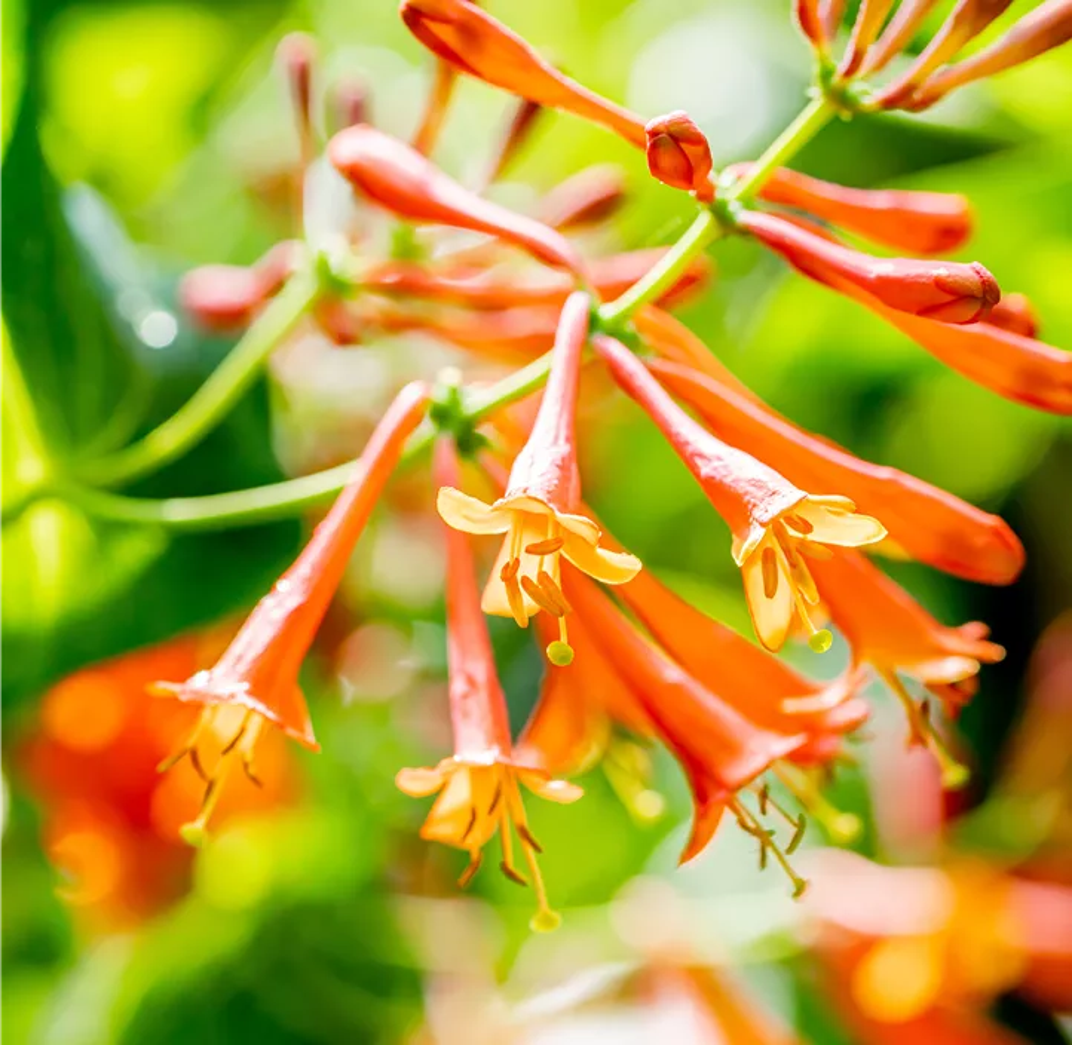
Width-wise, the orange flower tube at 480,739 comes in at 1.8 cm.
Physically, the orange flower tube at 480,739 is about 5.0 cm in length.
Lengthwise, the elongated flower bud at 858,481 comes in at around 4.3 cm.
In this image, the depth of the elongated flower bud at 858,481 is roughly 20.6 cm.
